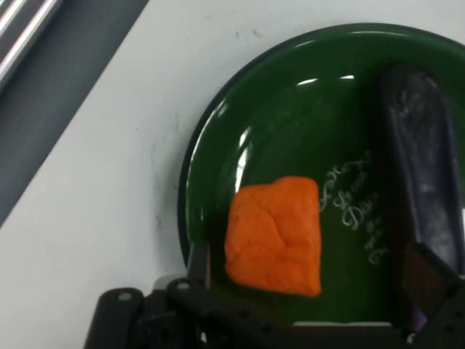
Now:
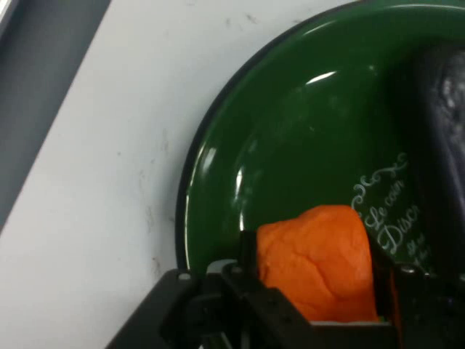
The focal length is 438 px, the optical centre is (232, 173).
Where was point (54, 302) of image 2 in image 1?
[69, 245]
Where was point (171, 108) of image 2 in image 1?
[183, 97]
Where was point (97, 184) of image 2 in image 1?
[116, 152]
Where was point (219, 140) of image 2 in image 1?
[221, 125]
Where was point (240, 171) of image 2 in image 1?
[235, 151]
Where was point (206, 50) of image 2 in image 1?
[217, 54]
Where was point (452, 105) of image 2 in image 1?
[407, 110]
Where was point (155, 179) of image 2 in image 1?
[164, 153]
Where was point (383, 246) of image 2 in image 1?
[346, 223]
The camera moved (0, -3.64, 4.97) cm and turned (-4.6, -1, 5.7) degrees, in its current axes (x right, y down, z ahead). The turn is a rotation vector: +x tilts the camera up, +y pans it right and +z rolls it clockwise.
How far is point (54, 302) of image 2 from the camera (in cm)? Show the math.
In image 1: (69, 245)
Lens distortion: small
Without the rotation = (69, 245) rotated by (4.6, 1, -5.7) degrees = (85, 224)
Parallax in y = 224 − 302 = -78 px
Pixels from centre = 224 − 173 = 51 px
Depth = (focal length × move down − pixels from centre × move ahead) ÷ parallax = (438 × (-3.64) − 51 × 4.97) ÷ (-78) = (-1594.32 − 253.47) ÷ (-78) = -1847.79 ÷ (-78) = 23.7 cm
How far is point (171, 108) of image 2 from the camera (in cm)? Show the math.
In image 1: (183, 97)
Lens distortion: small
Without the rotation = (183, 97) rotated by (4.6, 1, -5.7) degrees = (181, 65)
Parallax in y = 65 − 108 = -43 px
Pixels from centre = 65 − 173 = -108 px
Depth = (focal length × move down − pixels from centre × move ahead) ÷ parallax = (438 × (-3.64) − (-108) × 4.97) ÷ (-43) = (-1594.32 − (-536.76)) ÷ (-43) = -1057.56 ÷ (-43) = 24.6 cm
